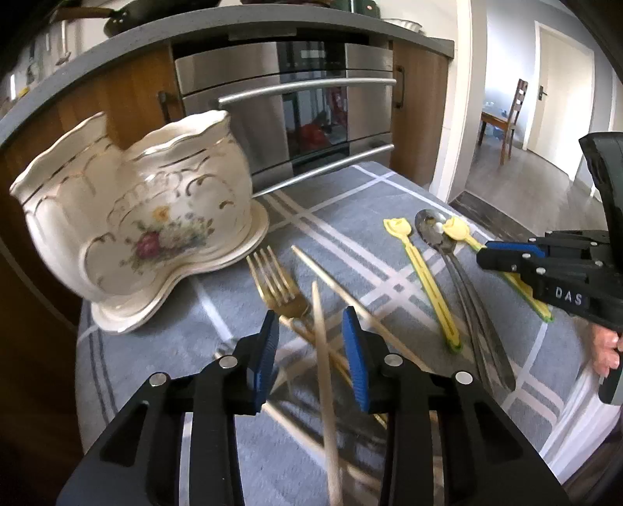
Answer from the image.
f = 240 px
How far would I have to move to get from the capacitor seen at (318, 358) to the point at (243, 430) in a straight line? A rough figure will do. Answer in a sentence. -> I can't find the capacitor in this picture.
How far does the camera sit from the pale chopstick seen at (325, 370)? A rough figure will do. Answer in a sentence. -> In this image, the depth of the pale chopstick seen at (325, 370) is roughly 13 cm.
